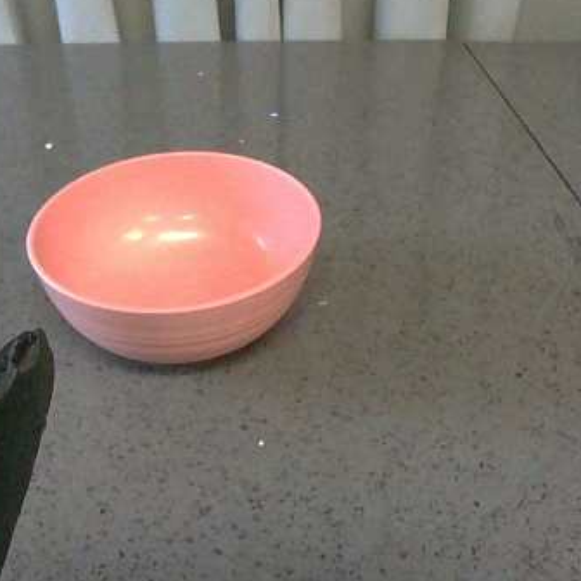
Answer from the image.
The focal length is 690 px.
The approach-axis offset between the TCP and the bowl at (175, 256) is 23.2 cm.
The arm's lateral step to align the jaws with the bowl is 5.1 cm to the left.
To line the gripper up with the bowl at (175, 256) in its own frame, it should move 5.1 cm to the left and 15.1 cm down.
